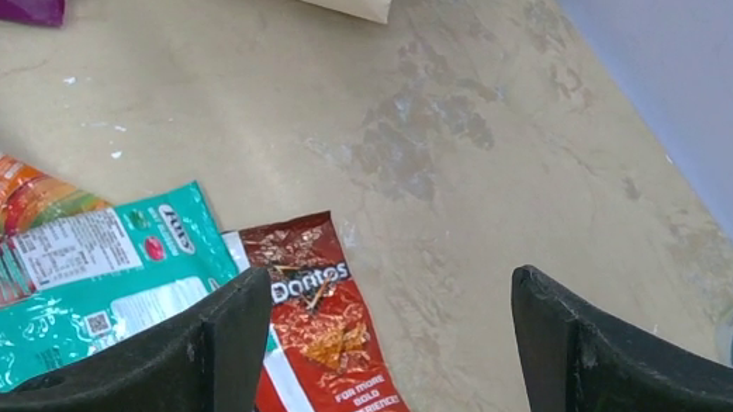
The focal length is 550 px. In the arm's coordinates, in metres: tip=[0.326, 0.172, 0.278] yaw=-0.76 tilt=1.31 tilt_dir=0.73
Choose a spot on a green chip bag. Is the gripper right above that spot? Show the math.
Green chip bag: at (34, 301)
Spot straight below the gripper: (290, 380)
Offset right in the image: about -0.148 m
Offset up in the image: about 0.032 m
Image right, in the arm's axes = (cos(yaw), sin(yaw)) = (cos(-0.76), sin(-0.76)) = (0.725, -0.689)
Image up, in the arm's axes = (-sin(yaw), cos(yaw)) = (0.689, 0.725)
Move = offset right * image right + offset up * image up = -0.148 * (0.725, -0.689) + 0.032 * (0.689, 0.725) = (-0.085, 0.125) m
Target = tip + move = (0.326, 0.172) + (-0.085, 0.125) = (0.241, 0.297) m
Length of the move = sqrt((-0.085)^2 + 0.125^2) = 0.151 m
Lined up (within 0.02 m)? 0.151 >= 0.02, so no
